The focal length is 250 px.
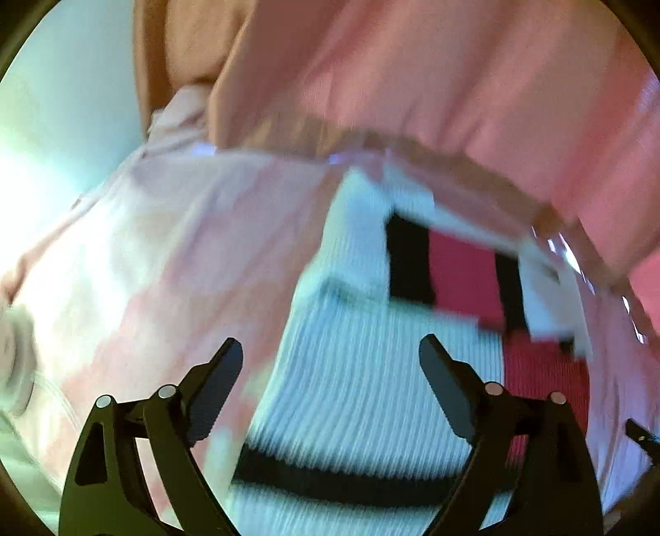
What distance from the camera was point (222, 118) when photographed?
0.277m

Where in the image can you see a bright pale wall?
[62, 103]

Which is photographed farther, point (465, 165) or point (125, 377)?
point (465, 165)

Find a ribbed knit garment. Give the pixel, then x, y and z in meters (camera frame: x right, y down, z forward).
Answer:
(363, 371), at (0.028, 0.080, 0.183)

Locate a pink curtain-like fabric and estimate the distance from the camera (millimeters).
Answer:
(433, 74), 245 millimeters

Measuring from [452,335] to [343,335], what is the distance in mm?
106

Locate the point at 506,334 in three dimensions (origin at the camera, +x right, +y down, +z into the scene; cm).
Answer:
(19.8, 7.3, 22.3)

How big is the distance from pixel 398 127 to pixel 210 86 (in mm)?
285

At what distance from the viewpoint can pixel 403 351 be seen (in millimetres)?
197

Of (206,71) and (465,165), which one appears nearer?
(206,71)

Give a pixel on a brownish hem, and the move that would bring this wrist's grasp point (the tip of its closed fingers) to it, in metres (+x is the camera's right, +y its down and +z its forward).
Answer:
[371,140], offset (0.068, -0.227, 0.215)

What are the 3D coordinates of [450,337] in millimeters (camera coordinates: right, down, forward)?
(115, 65, 211)

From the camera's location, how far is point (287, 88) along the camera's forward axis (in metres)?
0.278

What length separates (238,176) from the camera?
0.996 feet

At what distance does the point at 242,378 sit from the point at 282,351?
3.8cm

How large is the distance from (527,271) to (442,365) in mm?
338

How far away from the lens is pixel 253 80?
0.812 feet

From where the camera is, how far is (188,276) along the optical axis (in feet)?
0.685

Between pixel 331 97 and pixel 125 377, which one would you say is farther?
pixel 331 97

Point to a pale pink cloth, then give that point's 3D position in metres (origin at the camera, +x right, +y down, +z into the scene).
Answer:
[157, 256], at (-0.170, -0.012, 0.214)

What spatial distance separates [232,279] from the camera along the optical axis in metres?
0.215

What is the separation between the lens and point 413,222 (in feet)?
0.996
